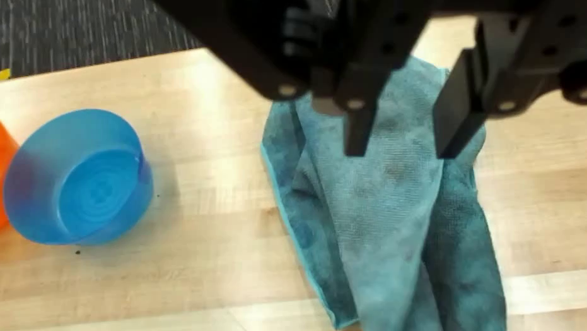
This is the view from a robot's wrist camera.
(1) The point at (311, 252) is less than 860 millimeters from camera, true?
(1) Yes (2) No
Solution: 1
(2) What's the z-distance of the point at (488, 136) from the camera?
(1) 374 millimeters (2) 166 millimeters (3) 249 millimeters
Solution: 1
(3) Need to know if the point at (468, 280) is further from the camera than the point at (285, 165).
(1) Yes (2) No
Solution: 2
(4) Please tell me the depth of the point at (332, 258) as seen from the camera.
(1) 346 millimeters (2) 180 millimeters (3) 94 millimeters
Solution: 1
